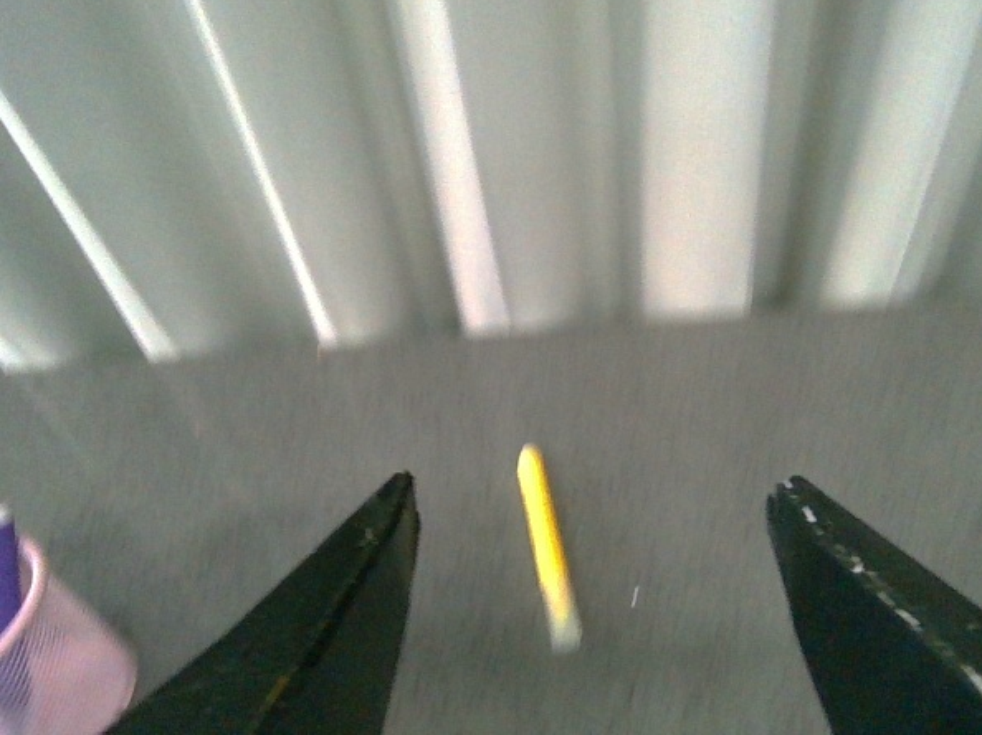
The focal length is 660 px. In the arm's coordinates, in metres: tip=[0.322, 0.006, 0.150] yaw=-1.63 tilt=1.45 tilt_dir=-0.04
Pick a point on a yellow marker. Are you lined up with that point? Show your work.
Yellow marker: pixel (544, 545)
Going straight down, the gripper lands: below the picture
Gap right in the picture ≈ -0.036 m
Gap up in the picture ≈ 0.175 m
Picture right, in the arm's axes = (cos(yaw), sin(yaw)) = (cos(-1.63), sin(-1.63)) = (-0.059, -0.998)
Picture up, in the arm's axes = (-sin(yaw), cos(yaw)) = (0.998, -0.059)
Move = gap right × picture right + gap up × picture up = -0.036 × (-0.059, -0.998) + 0.175 × (0.998, -0.059) = (0.177, 0.026) m
New position = tip + move = (0.322, 0.006) + (0.177, 0.026) = (0.499, 0.032) m
Length of the move = √(0.177² + 0.026²) = 0.179 m
Lined up (within 0.02 m)? 0.179 ≥ 0.02, so no
